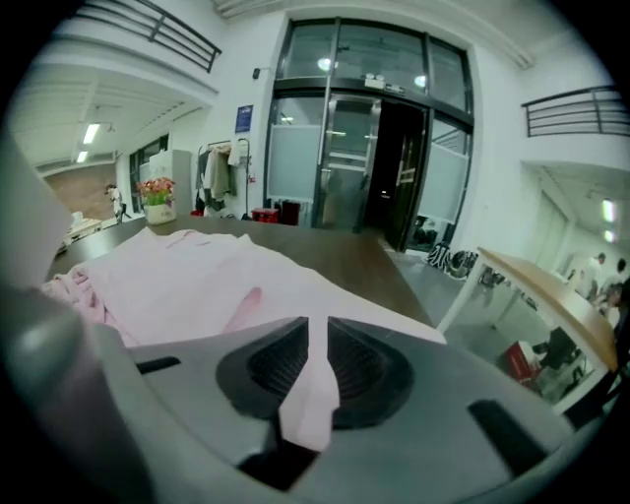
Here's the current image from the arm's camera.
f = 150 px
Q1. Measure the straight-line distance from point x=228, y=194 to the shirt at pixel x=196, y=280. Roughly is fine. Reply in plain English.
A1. That's roughly 262 centimeters.

